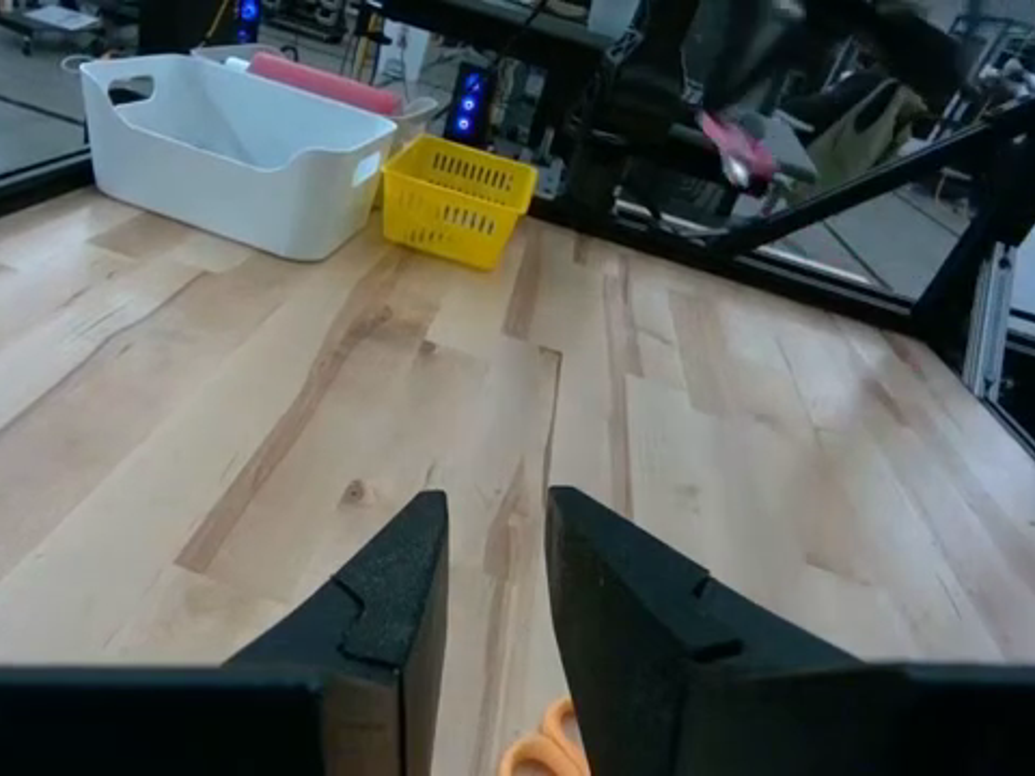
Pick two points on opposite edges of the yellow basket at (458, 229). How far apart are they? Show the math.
Real size ~ 10.3 cm
Edge pixels: (385, 181), (517, 221)
Size in the image = sqrt((517 - 385)**2 + (221 - 181)**2) = 138 px
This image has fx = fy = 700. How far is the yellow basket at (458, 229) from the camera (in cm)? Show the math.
Depth = focal length * real size / size in the image = 700 * 10.3 / 138 = 52.2 cm
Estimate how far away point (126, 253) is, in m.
0.433
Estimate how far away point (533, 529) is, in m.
0.315
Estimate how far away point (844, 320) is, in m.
0.680
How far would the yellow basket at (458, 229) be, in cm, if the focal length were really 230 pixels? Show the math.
Depth = focal length * real size / size in the image = 230 * 10.3 / 138 = 17.2 cm
